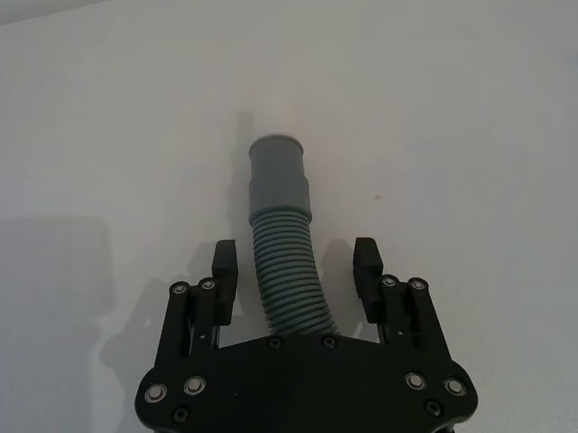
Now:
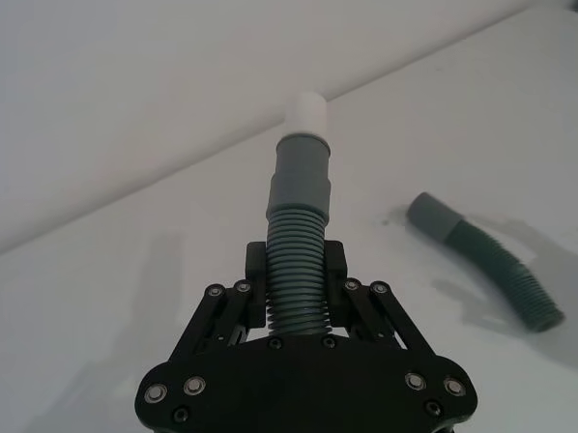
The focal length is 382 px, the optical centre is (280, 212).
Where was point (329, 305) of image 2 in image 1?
moved
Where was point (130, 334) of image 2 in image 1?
[227, 124]
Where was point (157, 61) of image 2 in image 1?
out of view
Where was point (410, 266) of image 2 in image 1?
out of view
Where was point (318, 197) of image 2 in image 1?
moved
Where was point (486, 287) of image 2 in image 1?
out of view
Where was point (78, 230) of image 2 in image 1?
out of view
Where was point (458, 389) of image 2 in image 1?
on the gripper
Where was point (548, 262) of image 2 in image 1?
out of view
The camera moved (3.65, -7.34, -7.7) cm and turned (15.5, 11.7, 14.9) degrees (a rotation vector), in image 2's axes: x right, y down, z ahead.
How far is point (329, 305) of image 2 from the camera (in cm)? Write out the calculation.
In image 1: it moved, so can't triangulate
Depth ≈ 15.4 cm
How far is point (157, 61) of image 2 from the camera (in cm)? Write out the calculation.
In image 1: out of view, so can't triangulate
Depth ≈ 33.9 cm
